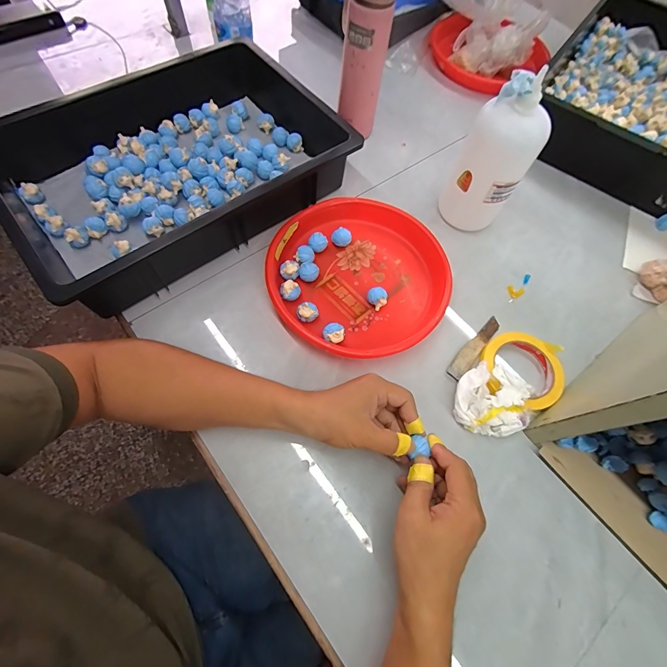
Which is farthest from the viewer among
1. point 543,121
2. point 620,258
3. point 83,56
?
point 83,56

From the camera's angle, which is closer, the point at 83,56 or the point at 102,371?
the point at 102,371

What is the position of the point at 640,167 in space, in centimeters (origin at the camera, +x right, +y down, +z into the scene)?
(50.1, -27.1, 56.9)

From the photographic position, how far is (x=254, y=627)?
451 millimetres

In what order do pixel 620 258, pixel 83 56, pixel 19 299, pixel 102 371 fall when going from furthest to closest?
pixel 19 299
pixel 83 56
pixel 620 258
pixel 102 371

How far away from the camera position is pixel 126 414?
364mm

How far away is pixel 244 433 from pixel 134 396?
5.01 inches

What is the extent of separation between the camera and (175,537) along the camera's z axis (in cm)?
45.1

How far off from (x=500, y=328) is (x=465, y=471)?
0.782 feet

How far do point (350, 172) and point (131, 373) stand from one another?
17.92 inches

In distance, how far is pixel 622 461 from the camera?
0.405 metres

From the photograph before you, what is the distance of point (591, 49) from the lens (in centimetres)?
74.3

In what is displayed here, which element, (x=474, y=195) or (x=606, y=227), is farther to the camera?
(x=606, y=227)

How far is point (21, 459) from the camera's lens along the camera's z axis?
29.4cm

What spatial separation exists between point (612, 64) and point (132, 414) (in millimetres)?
1141

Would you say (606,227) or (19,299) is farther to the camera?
(19,299)

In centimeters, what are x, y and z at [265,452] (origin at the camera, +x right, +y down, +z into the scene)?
(-8.0, 13.9, 40.9)

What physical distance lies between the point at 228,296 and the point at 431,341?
289 mm

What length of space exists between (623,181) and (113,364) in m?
0.812

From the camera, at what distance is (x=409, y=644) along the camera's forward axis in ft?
0.933

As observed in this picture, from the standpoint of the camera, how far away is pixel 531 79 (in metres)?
0.398

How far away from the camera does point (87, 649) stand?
280mm

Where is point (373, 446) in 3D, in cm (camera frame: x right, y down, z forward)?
(4.1, 11.5, 35.2)
